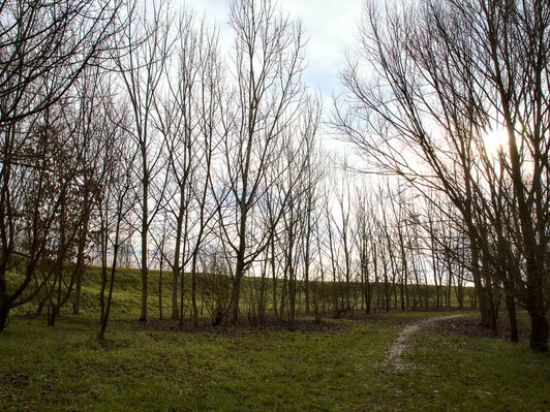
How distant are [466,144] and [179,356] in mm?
7744

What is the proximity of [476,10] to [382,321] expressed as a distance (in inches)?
729

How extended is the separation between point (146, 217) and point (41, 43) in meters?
13.4

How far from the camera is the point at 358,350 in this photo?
10754 mm

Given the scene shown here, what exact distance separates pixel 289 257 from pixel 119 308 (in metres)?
10.7

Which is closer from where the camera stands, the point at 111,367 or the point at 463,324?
the point at 111,367

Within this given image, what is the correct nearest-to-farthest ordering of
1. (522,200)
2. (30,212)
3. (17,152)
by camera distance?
1. (17,152)
2. (522,200)
3. (30,212)

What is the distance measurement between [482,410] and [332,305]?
2515cm

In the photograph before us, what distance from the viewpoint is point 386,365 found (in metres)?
8.96

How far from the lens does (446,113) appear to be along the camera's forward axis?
7.80 meters

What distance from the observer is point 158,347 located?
28.7ft

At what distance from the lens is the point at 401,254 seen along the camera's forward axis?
30.3m

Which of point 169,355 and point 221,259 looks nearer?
point 169,355

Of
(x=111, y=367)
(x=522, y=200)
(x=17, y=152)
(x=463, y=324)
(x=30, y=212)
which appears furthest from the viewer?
(x=463, y=324)

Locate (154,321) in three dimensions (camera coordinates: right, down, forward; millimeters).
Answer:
(-5237, 5030, 16160)

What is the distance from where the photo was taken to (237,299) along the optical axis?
16451 millimetres

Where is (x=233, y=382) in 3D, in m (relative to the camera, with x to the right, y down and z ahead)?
(-0.75, 3.15, 6.65)

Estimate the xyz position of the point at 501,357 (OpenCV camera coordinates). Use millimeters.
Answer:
(6036, 4045, 10007)

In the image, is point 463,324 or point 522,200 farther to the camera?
point 463,324

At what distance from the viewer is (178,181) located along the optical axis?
1582 cm

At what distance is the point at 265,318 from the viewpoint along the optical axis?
19.7m

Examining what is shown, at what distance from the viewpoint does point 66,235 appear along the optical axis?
442 inches

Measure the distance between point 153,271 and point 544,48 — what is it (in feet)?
123
